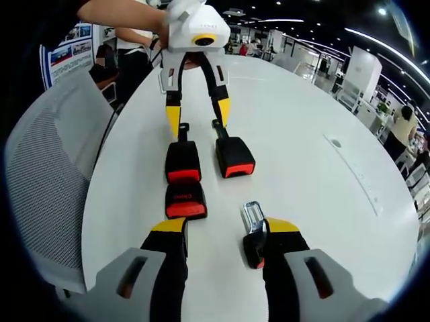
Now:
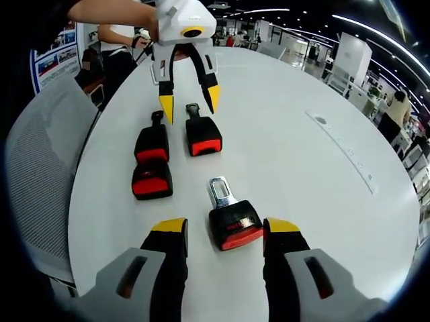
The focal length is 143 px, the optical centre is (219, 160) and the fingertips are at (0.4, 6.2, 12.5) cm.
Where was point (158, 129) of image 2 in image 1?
[188, 145]
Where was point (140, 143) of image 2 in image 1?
[170, 160]
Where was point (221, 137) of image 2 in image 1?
[254, 162]
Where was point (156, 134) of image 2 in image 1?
[187, 152]
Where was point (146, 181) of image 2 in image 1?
[182, 204]
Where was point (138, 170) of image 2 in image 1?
[171, 191]
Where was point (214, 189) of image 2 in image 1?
[247, 213]
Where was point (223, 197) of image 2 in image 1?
[256, 221]
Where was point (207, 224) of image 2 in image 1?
[241, 247]
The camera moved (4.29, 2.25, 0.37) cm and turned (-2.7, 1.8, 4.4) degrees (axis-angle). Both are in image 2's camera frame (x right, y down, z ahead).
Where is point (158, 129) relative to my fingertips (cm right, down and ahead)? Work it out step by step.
In image 1: (188, 145)
Lens distortion: too large to triangulate
Depth by eye ≈ 21.9 cm
Right of the camera ≈ -10.1 cm
Down from the camera ≈ -5.1 cm
From the fingertips = (right, down, depth) - fingertips = (-10.1, -5.1, 21.9) - (0.4, 6.2, 12.5) = (-10.5, -11.3, 9.4) cm
Between the fingers? no
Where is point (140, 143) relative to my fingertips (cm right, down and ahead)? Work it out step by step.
In image 1: (170, 160)
Lens distortion: too large to triangulate
Depth by eye ≈ 18.9 cm
Right of the camera ≈ -11.9 cm
Down from the camera ≈ -2.5 cm
From the fingertips = (right, down, depth) - fingertips = (-11.9, -2.5, 18.9) - (0.4, 6.2, 12.5) = (-12.3, -8.7, 6.4) cm
Between the fingers? no
